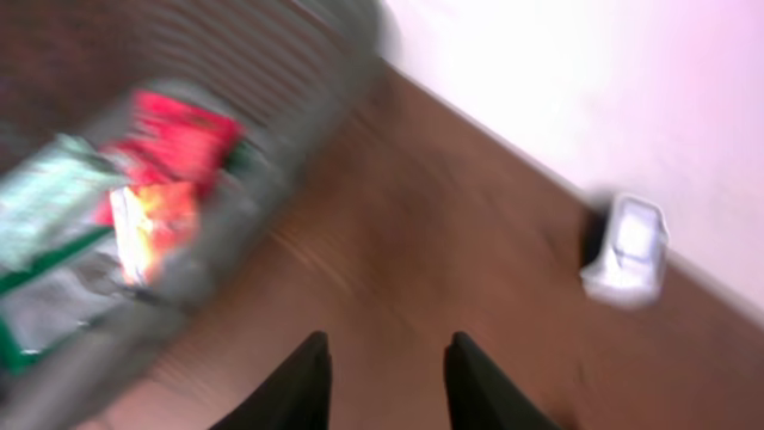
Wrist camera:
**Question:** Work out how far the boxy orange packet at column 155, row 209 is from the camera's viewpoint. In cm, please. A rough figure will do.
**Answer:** ~39 centimetres.

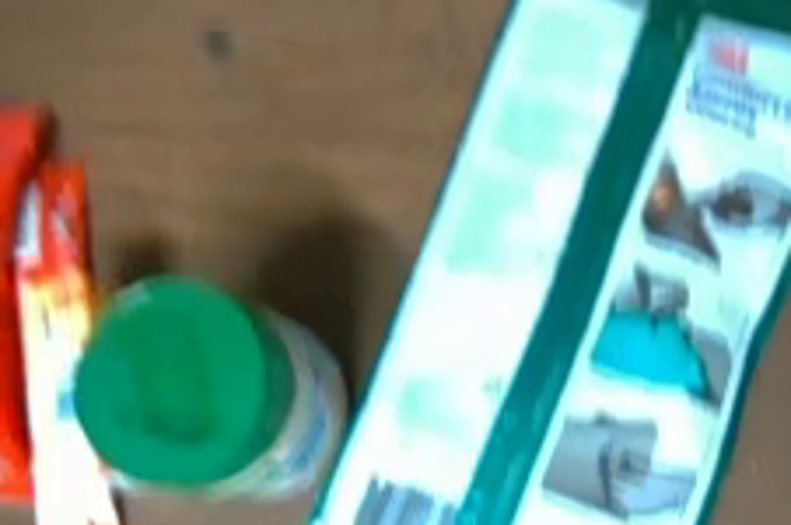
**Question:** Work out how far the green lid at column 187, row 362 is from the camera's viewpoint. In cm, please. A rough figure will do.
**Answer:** ~35 centimetres.

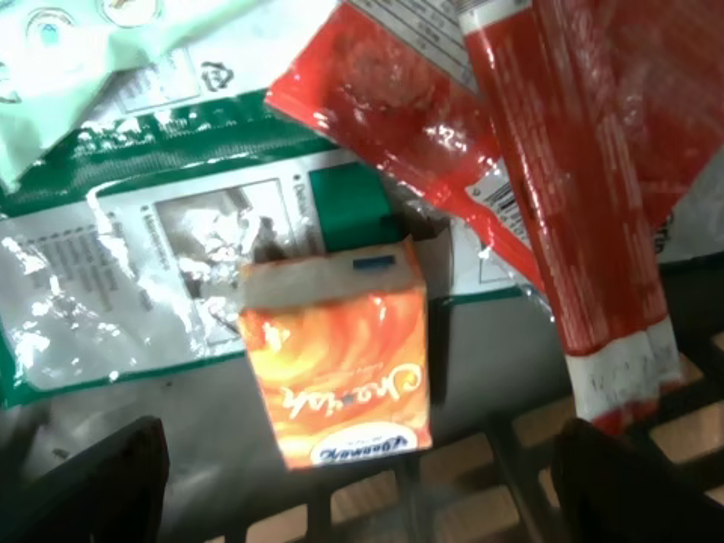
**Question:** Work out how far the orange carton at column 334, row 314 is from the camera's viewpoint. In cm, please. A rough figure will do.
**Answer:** ~13 centimetres.

